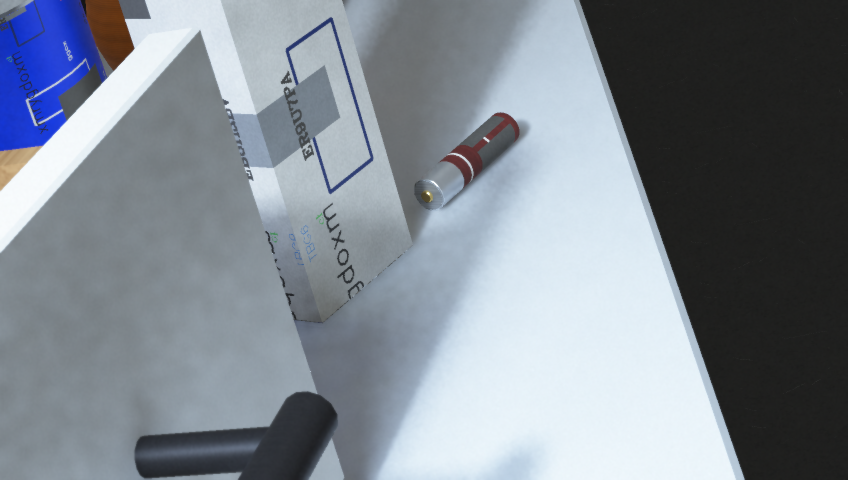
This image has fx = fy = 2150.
From where the picture was taken, the point at column 625, row 102 is about 277.9cm away.
Of the point at column 154, row 343 and the battery located at column 466, row 161, nearest the camera position is the point at column 154, row 343.
In this photo, of the point at column 280, row 102 and the point at column 806, row 235, the one closer to the camera is the point at column 280, row 102.
The camera is separated from the point at column 250, row 269 by 44.8cm.
